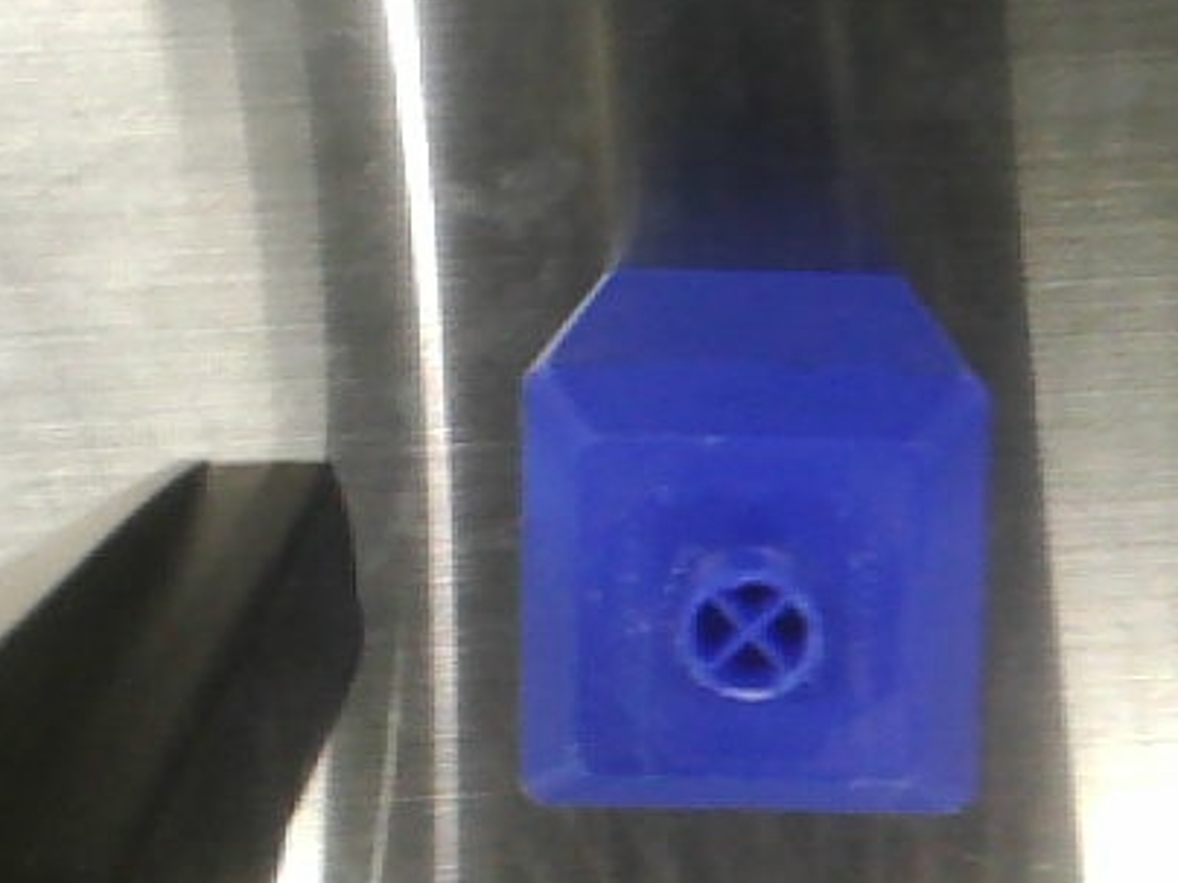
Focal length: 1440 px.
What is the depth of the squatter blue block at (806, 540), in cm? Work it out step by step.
True size ≈ 4.6 cm
Edge pixels: (526, 536), (984, 544)
Apparent size = sqrt((984 - 526)^2 + (544 - 536)^2) = 458 px
Depth = focal length * true size / apparent size = 1440 * 4.6 / 458 = 14.5 cm
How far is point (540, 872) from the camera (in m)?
0.219
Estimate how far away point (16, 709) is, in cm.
8.1
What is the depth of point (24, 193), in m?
0.206
